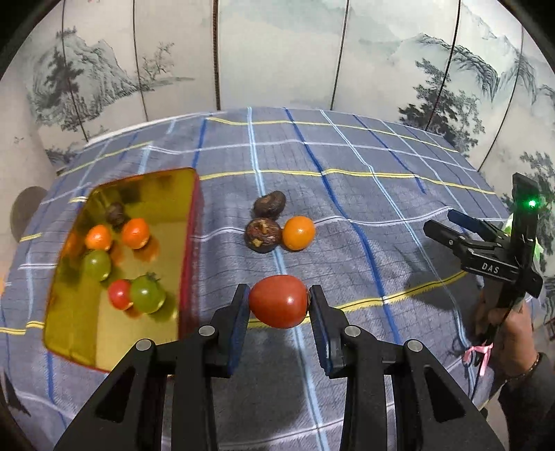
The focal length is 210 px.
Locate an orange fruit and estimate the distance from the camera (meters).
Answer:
[298, 233], 0.218 meters

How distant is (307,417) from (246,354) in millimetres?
79

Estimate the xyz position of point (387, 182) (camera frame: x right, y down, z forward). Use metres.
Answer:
(0.193, -0.093, 0.333)

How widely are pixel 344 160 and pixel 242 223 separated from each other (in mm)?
234

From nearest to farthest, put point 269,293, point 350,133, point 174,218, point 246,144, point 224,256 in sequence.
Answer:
point 269,293 → point 224,256 → point 174,218 → point 246,144 → point 350,133

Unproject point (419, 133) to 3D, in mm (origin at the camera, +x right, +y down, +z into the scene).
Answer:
(487, -347, 552)

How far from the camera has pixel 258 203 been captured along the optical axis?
0.807ft

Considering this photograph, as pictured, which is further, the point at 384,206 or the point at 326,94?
the point at 326,94

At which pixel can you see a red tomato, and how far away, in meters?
(277, 301), 0.104 meters

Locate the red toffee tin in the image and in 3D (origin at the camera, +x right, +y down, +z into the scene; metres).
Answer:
[188,250], at (-0.078, 0.014, 0.175)

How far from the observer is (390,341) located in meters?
0.17

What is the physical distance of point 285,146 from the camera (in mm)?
377

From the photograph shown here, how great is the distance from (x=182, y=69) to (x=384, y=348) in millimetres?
1051

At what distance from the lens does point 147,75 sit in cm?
66.6

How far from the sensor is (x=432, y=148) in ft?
1.60

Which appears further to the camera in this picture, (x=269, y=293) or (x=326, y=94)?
(x=326, y=94)

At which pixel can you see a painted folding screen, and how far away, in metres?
(277, 52), 0.595 metres

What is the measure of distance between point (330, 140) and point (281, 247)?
29.6cm

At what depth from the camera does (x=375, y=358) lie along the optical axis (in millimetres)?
57

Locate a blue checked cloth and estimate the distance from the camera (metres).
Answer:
(364, 215), 0.275 metres

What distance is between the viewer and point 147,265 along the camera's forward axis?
0.690 feet

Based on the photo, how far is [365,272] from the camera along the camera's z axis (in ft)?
0.72
